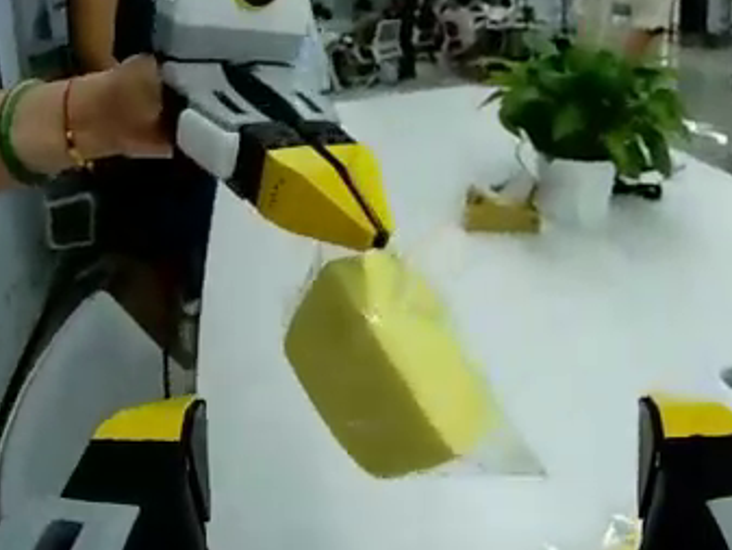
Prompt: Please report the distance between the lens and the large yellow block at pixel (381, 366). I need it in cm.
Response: approximately 16.9 cm

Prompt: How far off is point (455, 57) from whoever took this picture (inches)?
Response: approximately 209.3 in

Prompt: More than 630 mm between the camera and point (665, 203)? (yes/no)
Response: yes

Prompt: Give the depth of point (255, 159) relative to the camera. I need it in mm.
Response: approximately 171 mm

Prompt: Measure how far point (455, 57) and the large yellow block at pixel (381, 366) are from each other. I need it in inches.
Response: approximately 234.7 in

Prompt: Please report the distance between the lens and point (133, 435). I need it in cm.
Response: approximately 9.2 cm

